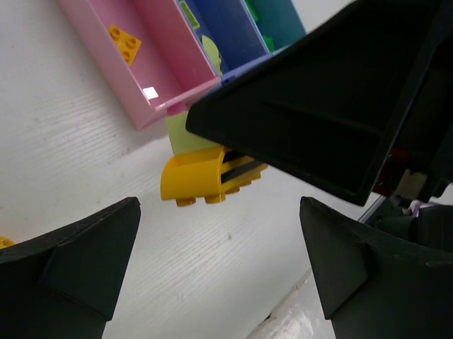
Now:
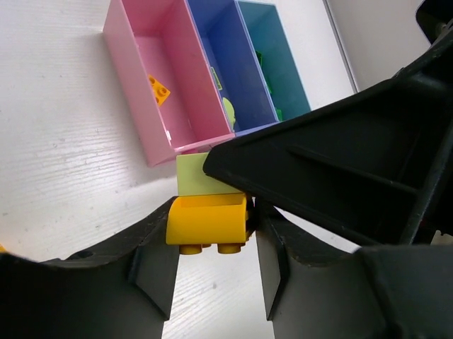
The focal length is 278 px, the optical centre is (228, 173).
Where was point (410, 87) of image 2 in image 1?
moved
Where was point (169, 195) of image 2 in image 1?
[167, 155]
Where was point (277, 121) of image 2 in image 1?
[268, 52]
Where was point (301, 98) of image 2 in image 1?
[293, 19]
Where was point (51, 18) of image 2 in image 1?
out of view
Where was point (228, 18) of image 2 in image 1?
out of view
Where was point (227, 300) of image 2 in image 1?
[244, 248]
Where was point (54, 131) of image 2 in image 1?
[25, 111]
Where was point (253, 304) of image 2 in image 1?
[271, 247]
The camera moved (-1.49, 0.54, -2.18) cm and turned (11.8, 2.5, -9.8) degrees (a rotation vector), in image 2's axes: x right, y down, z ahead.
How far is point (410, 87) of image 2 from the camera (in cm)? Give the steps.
In image 1: it moved, so can't triangulate
Depth ≈ 10.3 cm
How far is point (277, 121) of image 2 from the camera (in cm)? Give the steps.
In image 1: (268, 52)
Lens distortion: small
Without the rotation = (268, 52) rotated by (-11.8, -2.5, 9.8) degrees = (268, 122)
Shift in x = 268 - 277 = -9 px, too small to triangulate
Depth ≈ 33.9 cm
